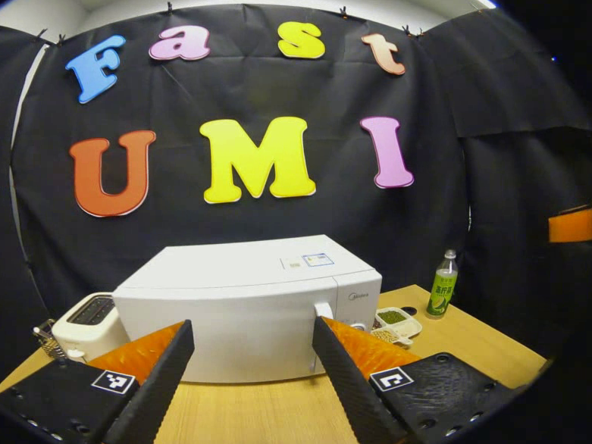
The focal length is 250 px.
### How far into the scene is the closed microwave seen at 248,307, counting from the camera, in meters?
The closed microwave seen at 248,307 sits about 0.285 m away.

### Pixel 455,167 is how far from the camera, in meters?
Roughly 0.773 m.

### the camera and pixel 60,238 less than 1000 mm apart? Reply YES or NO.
YES

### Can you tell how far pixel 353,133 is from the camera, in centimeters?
74.9 cm.

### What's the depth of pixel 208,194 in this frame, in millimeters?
Its depth is about 652 mm.

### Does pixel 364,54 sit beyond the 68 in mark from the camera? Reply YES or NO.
NO

